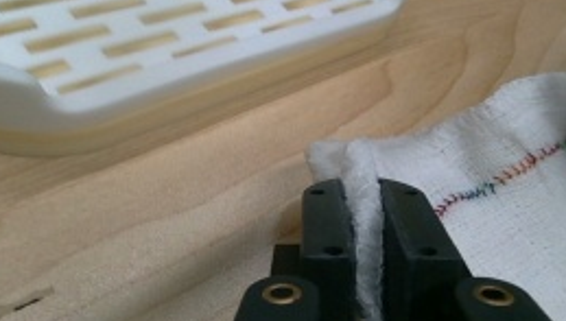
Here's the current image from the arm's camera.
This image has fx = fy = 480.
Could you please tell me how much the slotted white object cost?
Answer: I can't tell its price from the photo.
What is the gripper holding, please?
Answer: A fold of white cloth.
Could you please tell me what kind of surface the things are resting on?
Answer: They are resting on a light wooden surface with visible grain.
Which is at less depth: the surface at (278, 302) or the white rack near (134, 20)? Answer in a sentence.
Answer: It's the surface at (278, 302).
